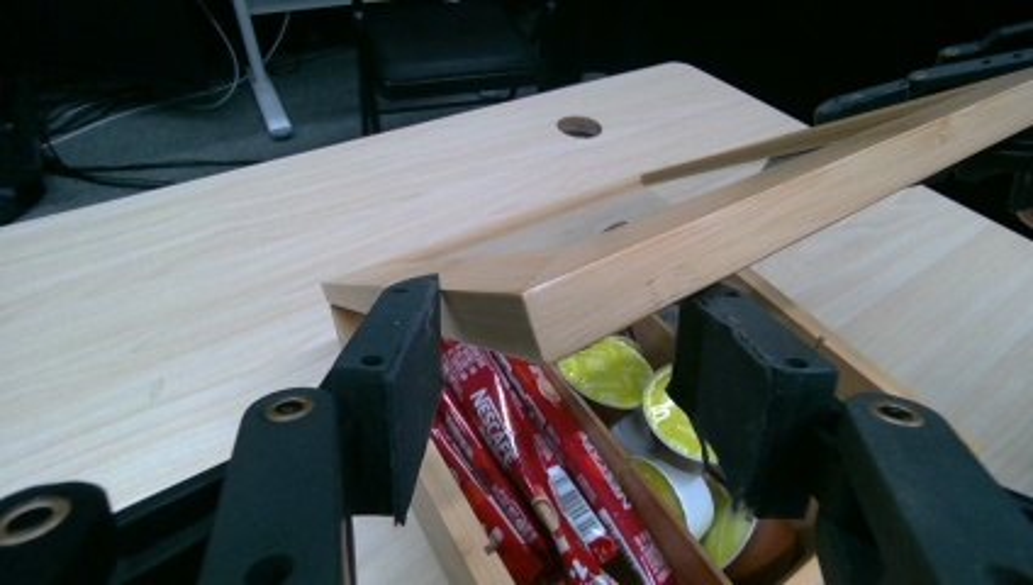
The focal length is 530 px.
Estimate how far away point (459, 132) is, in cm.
56.0
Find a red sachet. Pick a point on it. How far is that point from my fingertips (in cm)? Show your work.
Where the fingertips would meet: at (561, 327), depth ~ 11.4 cm
Red sachet: at (476, 379), depth ~ 24.7 cm
Forward = object depth - fingertip depth = 24.7 - 11.4 = 13.3 cm
Right of the fingertips ~ -2.8 cm
Down from the fingertips ~ 3.3 cm
Total distance = sqrt(forward**2 + right**2 + down**2) = sqrt(13.3**2 + (-2.8)**2 + 3.3**2) = 14.0 cm
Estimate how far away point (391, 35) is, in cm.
125.5
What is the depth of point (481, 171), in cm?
51.1
